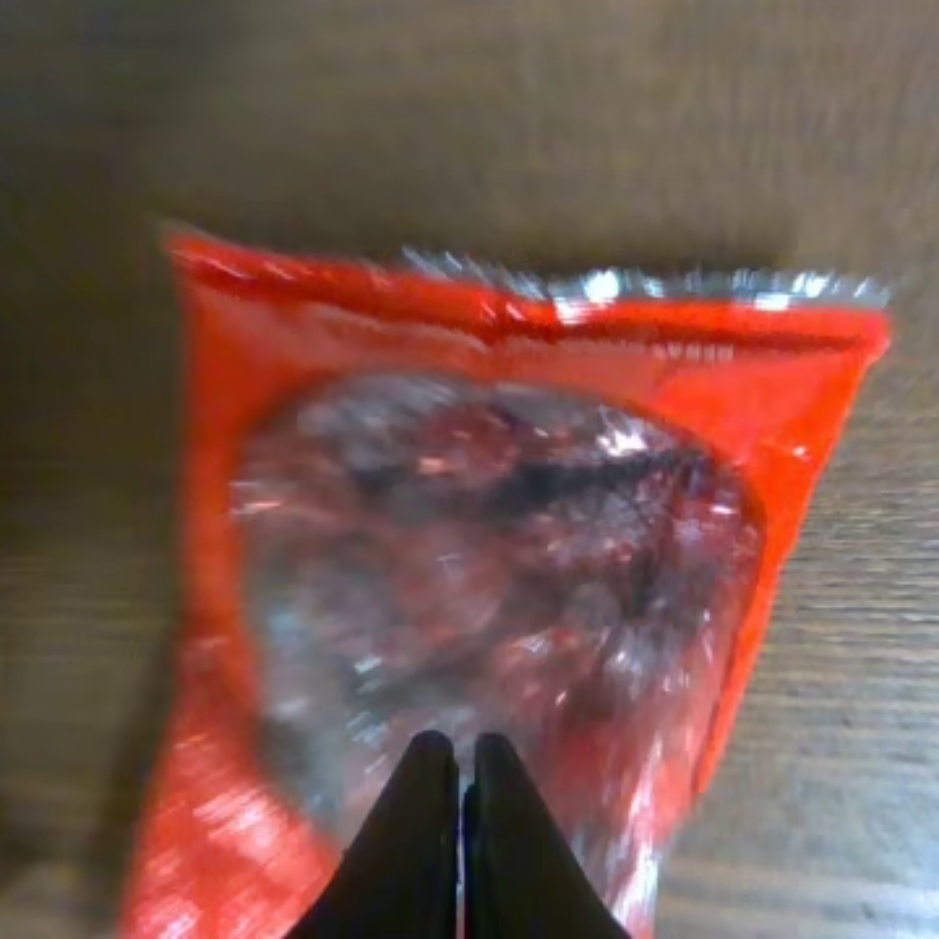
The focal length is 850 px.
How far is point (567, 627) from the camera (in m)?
0.145
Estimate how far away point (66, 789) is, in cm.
17.3
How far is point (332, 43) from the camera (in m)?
0.159
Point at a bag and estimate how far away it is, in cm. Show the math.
Pixel: (507, 455)
Edge pixels: (188, 587), (764, 623)
Size in the image = √((764 - 188)² + (623 - 587)²) = 577 px
True size ≈ 10.5 cm
Distance from the camera = focal length · true size / size in the image = 850 · 10.5 / 577 = 15.5 cm
